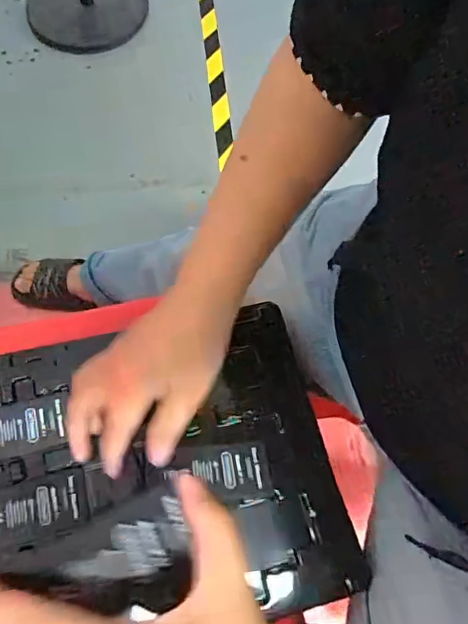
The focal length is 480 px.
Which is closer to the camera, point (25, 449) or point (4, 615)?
point (4, 615)

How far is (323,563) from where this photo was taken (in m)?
0.426

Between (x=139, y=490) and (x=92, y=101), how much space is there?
3.557 feet

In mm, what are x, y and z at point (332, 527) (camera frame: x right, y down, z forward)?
(72, 164, 429)

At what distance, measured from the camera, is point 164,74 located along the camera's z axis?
48.10 inches

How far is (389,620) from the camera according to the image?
412mm

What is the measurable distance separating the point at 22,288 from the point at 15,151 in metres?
0.415

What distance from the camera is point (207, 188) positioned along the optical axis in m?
1.087

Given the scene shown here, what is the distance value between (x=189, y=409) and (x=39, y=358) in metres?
0.181

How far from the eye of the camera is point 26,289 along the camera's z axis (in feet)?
3.004

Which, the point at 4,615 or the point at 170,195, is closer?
the point at 4,615

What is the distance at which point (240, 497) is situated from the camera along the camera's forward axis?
418mm

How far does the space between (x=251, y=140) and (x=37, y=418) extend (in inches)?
11.35

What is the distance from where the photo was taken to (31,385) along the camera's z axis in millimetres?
419

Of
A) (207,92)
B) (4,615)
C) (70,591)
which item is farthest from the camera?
(207,92)

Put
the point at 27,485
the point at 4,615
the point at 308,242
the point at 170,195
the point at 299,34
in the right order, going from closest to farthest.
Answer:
the point at 4,615 → the point at 299,34 → the point at 27,485 → the point at 308,242 → the point at 170,195

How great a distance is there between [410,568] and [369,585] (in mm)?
34

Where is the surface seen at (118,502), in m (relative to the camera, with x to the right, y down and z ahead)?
(-0.094, 0.146, 0.400)

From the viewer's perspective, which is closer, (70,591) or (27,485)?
(70,591)

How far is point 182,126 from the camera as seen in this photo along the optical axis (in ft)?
4.041

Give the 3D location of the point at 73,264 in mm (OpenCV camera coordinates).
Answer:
(-326, -99, 934)

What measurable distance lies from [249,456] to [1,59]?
1.233 metres

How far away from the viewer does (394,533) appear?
0.441 meters
